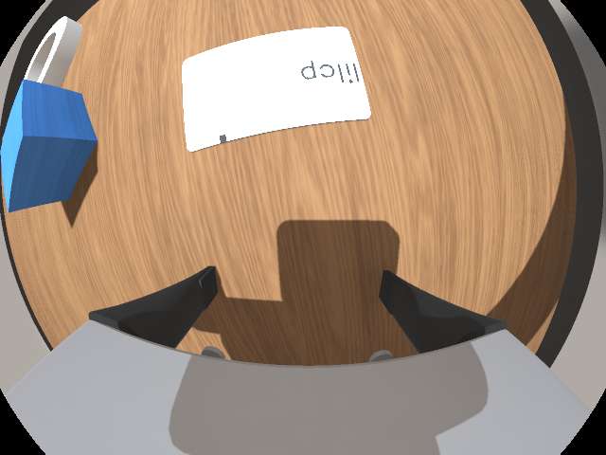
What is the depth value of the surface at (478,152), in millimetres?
Approximately 86mm.

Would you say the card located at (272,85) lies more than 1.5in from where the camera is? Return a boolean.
true

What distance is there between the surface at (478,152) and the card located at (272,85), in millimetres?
Roughly 114mm.

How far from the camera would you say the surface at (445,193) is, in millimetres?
It's 91mm away.

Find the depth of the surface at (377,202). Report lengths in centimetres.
Around 9.2cm.

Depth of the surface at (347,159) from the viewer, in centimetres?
Somewhere near 8.8cm.

